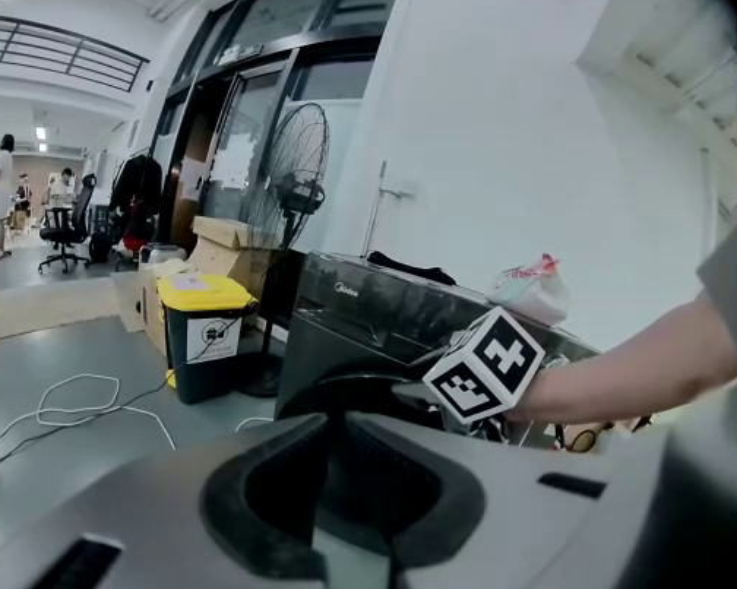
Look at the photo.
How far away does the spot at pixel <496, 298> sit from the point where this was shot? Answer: 15.5 in
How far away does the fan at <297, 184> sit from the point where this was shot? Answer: 35.7 in
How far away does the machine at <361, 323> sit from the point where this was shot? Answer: 15.3 in
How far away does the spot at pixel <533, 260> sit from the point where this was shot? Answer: 36.6 in
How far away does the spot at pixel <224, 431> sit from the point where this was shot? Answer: 28.4 in
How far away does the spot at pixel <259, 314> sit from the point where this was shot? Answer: 63.4 in
